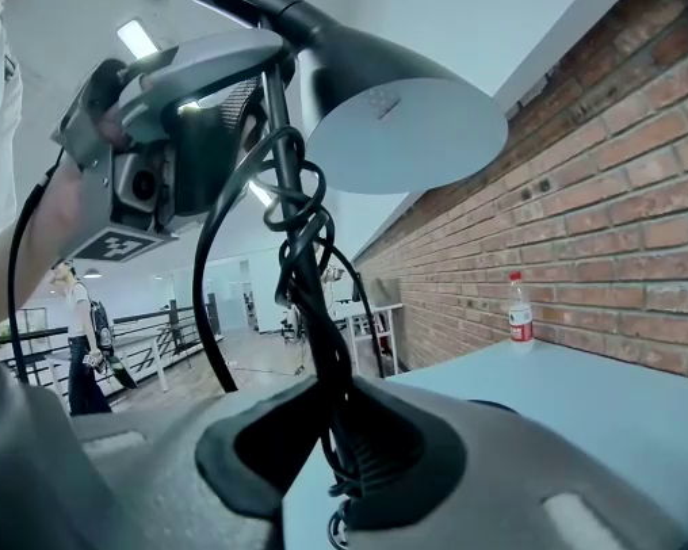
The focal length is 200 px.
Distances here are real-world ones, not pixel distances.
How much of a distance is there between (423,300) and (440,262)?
386 millimetres

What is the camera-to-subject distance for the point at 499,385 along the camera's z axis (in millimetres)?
382

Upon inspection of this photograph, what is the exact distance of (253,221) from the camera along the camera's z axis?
450.6 centimetres

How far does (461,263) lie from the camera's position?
0.897 meters

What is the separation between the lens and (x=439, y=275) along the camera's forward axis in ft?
3.660

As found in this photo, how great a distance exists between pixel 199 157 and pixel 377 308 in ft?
5.903

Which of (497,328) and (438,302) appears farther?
(438,302)

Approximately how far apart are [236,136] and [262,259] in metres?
4.799

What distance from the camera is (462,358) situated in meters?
0.558

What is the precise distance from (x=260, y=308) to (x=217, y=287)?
119.0 cm

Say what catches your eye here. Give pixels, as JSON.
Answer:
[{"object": "black cord", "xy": [298, 247]}]

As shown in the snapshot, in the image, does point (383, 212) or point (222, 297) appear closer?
point (383, 212)

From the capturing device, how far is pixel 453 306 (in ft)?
3.307

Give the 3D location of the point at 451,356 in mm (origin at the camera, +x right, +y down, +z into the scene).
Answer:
(622, 467, 1071)

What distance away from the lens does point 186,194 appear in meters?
0.116

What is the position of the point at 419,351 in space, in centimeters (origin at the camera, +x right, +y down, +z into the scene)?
(61.2, 61.6, 156.6)

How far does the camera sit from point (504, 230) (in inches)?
23.90

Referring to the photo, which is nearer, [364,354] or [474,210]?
[474,210]
